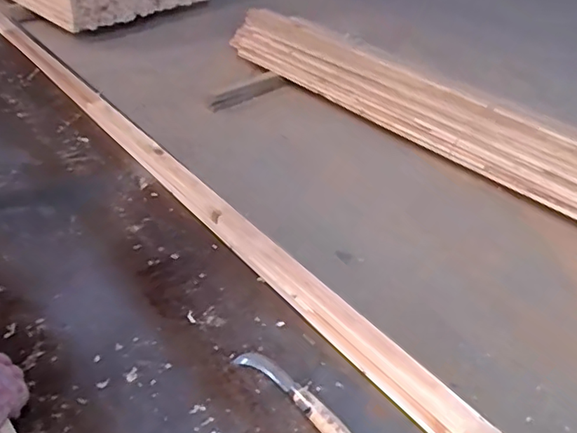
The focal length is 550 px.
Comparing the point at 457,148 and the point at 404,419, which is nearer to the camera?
the point at 404,419

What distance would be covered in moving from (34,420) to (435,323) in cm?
154.6

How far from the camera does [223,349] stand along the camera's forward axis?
0.761 meters

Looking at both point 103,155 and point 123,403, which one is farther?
point 103,155

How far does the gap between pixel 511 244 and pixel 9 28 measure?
6.659 feet

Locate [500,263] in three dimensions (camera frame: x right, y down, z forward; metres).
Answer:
(0.863, 0.193, 2.276)

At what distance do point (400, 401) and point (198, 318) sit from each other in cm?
30.3

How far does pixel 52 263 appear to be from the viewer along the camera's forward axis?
87.2cm

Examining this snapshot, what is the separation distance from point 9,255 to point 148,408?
0.386 meters

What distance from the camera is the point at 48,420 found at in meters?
0.654

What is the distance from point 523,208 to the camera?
2.515 metres

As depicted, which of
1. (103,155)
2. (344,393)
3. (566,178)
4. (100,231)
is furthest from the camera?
(566,178)

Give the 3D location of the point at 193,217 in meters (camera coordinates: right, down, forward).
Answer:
(-0.165, 0.003, 0.959)

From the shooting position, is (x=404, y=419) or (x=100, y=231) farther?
(x=100, y=231)

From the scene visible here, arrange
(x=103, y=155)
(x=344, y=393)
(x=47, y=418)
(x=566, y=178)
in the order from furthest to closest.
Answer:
(x=566, y=178) > (x=103, y=155) > (x=344, y=393) > (x=47, y=418)

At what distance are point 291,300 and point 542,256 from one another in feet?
5.953

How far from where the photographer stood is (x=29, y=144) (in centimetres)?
111.8

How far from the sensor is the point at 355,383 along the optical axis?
736mm

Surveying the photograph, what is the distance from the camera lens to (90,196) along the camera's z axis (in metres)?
1.017

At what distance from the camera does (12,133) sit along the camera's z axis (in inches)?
45.31

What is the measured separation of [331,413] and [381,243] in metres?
1.693

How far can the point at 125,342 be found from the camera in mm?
758

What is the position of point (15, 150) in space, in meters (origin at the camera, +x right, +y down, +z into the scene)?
(-0.546, -0.131, 1.097)
